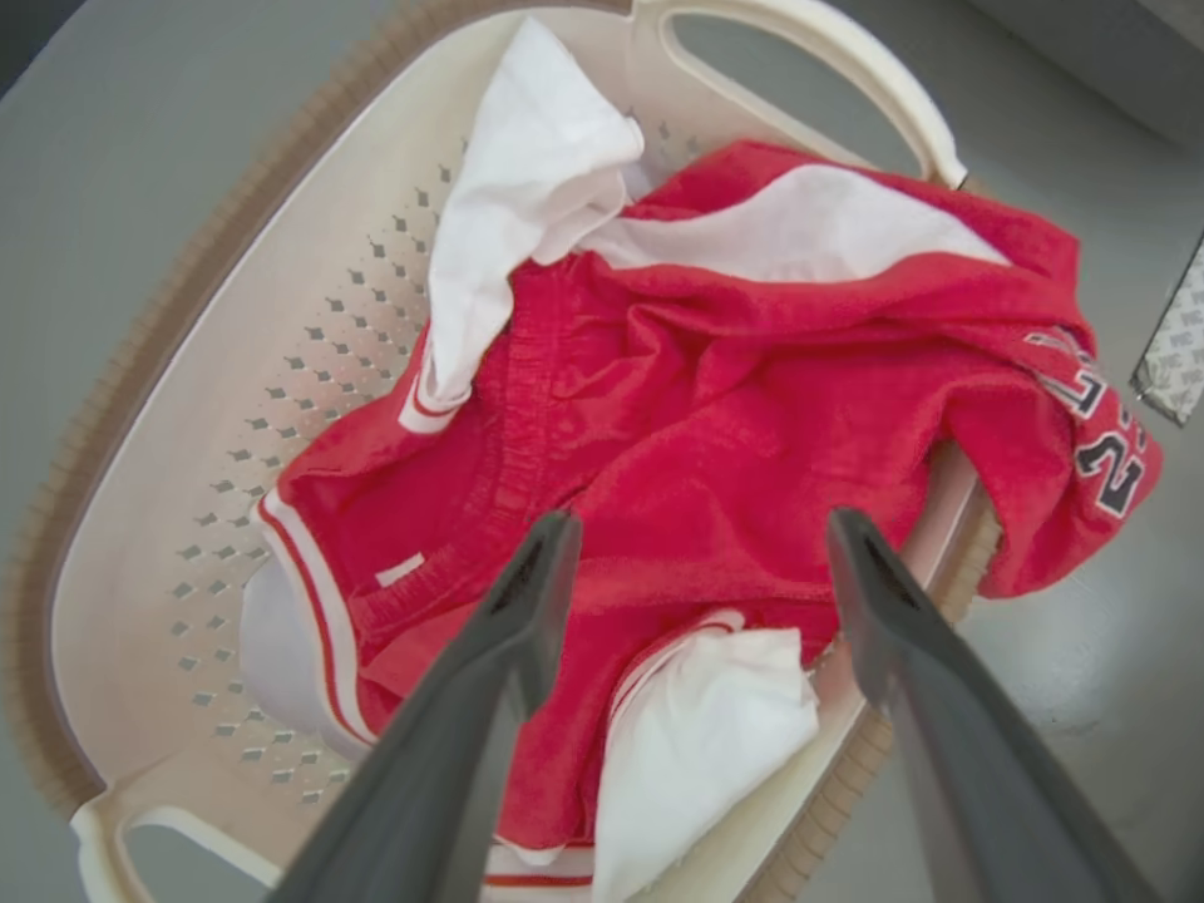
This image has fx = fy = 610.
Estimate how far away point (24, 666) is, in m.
0.17
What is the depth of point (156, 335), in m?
0.18
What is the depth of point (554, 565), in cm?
9.4
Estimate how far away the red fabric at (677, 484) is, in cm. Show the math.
Actual size: about 28.0 cm
Edge pixels: (358, 661), (1075, 265)
Size in the image = sqrt((1075 - 358)^2 + (661 - 265)^2) = 819 px
Depth = focal length * actual size / size in the image = 610 * 28.0 / 819 = 20.9 cm
